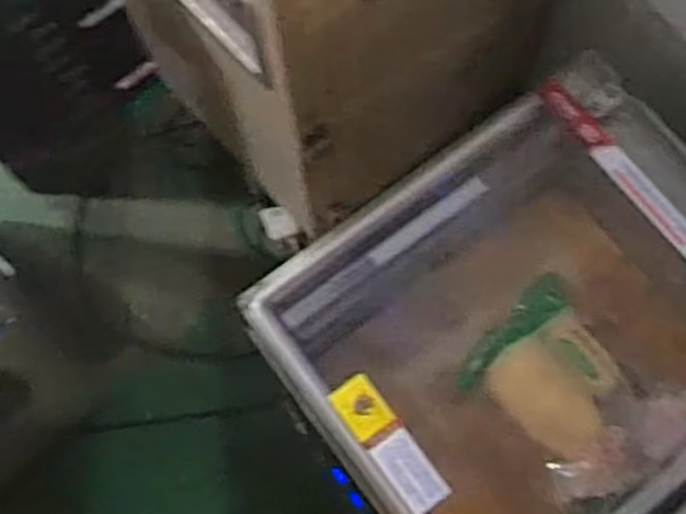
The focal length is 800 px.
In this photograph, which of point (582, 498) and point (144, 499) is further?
point (144, 499)

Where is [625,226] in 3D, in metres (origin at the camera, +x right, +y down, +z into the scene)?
(0.300, -0.033, 0.842)

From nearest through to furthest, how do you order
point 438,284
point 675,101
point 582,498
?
point 582,498, point 438,284, point 675,101

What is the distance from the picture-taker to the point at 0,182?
4.780ft

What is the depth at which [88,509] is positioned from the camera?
139.1 centimetres

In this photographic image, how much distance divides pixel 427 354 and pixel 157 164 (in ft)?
2.807

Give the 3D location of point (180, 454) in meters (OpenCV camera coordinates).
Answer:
(-0.288, 0.349, 1.412)

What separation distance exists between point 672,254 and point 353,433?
37.2 cm

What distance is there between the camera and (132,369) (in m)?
1.417

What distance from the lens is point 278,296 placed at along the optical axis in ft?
2.611

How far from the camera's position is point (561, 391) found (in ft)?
2.575

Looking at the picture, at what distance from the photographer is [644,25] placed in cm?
107.9

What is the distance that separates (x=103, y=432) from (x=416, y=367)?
2.528 ft

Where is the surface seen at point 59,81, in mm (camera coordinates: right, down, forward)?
(-493, -305, 1408)

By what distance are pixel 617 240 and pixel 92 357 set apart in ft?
3.094

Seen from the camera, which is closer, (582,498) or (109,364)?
(582,498)

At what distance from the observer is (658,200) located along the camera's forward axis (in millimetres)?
815

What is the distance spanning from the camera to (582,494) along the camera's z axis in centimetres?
75.9

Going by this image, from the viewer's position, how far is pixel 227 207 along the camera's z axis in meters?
1.538

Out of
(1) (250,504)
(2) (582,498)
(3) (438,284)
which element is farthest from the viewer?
(1) (250,504)

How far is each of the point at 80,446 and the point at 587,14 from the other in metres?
1.093

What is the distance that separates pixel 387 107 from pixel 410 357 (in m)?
0.418
